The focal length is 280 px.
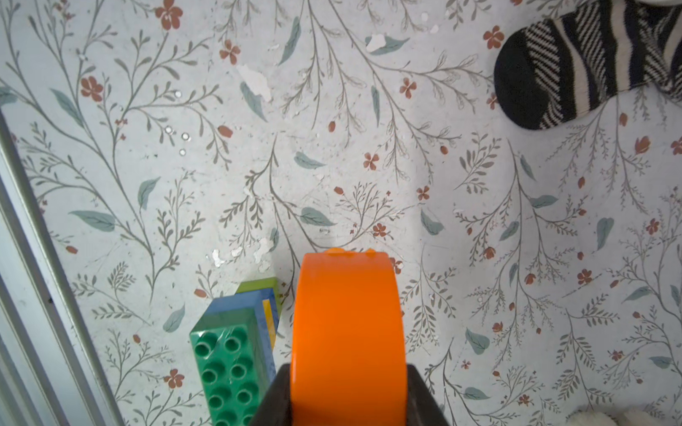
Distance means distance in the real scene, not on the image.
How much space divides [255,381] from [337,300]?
11.9 cm

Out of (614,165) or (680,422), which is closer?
(614,165)

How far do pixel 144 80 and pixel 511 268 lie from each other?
0.354m

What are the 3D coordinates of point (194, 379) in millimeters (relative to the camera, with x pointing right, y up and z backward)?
(-140, -149, -270)

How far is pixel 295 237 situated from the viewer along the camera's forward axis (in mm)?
253

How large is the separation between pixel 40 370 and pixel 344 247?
0.951 feet

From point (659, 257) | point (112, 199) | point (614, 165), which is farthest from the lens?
point (659, 257)

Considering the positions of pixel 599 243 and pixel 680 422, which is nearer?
pixel 599 243

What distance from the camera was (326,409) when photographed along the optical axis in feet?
0.238

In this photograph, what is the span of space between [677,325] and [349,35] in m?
0.457

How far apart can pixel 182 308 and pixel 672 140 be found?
48.3 cm

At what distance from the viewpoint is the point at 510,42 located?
22.6cm

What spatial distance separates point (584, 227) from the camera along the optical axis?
27.5 cm

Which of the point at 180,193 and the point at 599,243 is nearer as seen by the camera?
the point at 180,193

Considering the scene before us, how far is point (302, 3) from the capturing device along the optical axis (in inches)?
8.64

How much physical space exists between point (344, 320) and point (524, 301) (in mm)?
286

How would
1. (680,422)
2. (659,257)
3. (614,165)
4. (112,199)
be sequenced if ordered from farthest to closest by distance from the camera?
(680,422) → (659,257) → (614,165) → (112,199)

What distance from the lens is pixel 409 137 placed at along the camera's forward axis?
0.803ft

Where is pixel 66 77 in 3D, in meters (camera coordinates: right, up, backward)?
(-0.201, 0.092, -0.215)

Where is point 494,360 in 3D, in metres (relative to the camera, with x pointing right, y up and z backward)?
(0.165, -0.148, -0.295)

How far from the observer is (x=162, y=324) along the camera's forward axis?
257mm

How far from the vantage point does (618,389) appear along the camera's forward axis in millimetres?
318

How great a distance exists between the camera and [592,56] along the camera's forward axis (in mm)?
238
